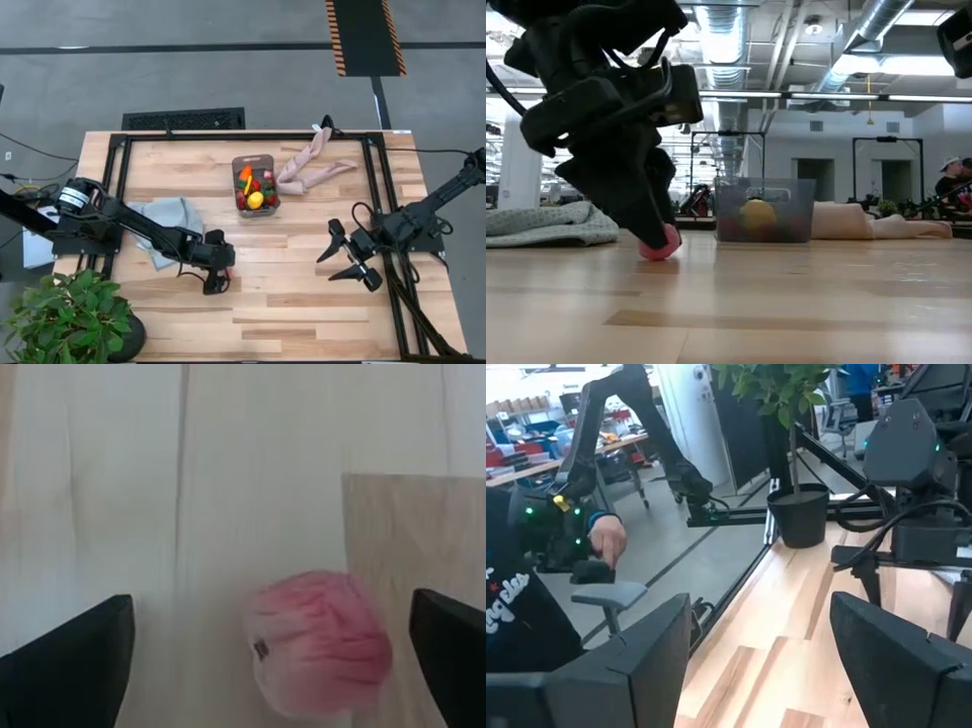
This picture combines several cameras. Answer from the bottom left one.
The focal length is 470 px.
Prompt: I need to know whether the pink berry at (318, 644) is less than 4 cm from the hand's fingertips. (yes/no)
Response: yes

